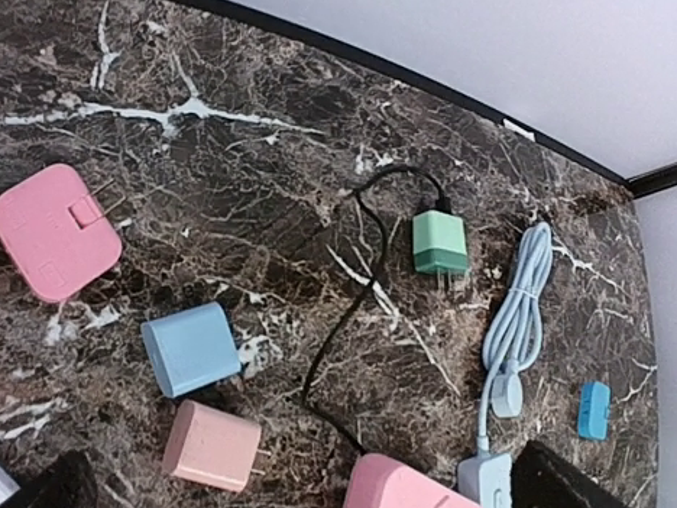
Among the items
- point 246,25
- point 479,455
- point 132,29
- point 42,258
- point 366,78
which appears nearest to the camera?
point 42,258

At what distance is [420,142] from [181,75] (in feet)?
0.720

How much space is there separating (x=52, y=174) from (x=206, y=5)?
18.6cm

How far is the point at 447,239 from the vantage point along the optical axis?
0.385 m

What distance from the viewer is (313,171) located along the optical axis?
1.165ft

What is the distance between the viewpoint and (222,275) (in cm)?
29.7

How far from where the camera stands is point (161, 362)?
9.55 inches

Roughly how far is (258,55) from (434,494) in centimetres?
33.7

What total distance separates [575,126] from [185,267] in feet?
1.764

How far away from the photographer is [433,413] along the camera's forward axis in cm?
37.6

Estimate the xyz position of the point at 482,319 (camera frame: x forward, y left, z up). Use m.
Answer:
(0.432, -0.129, -0.059)

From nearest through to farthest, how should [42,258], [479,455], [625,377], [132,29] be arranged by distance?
[42,258] < [132,29] < [479,455] < [625,377]

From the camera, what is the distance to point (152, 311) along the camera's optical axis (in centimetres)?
26.7

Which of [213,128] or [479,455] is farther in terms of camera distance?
[479,455]

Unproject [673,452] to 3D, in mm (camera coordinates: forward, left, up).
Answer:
(667, -569, -340)

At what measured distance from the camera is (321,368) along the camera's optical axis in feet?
1.068

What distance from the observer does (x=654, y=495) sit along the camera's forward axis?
629 mm

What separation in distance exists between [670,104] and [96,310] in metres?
0.678

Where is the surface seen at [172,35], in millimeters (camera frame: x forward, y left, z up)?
(307, 114, 151)

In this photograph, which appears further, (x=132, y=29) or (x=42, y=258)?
(x=132, y=29)

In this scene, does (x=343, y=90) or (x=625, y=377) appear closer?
(x=343, y=90)

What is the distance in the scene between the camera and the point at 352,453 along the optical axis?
1.067 ft

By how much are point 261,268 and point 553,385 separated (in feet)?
1.159
